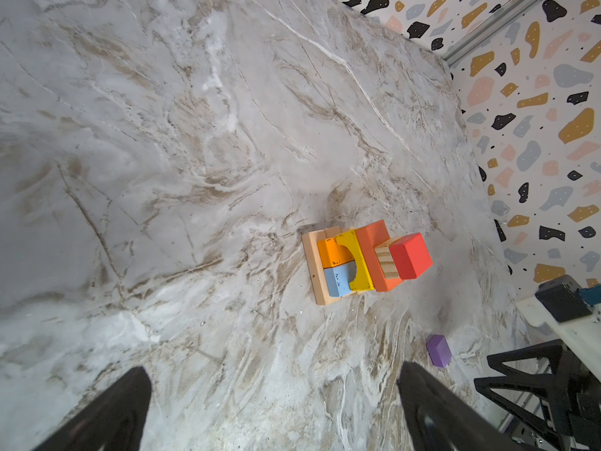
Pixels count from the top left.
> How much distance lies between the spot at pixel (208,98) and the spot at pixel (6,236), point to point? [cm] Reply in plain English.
Roughly 19.6 centimeters.
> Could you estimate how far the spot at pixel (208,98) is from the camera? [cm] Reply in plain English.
Close to 26.2 centimeters.
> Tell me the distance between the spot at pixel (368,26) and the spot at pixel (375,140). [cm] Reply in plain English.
It's about 22.8 centimeters.
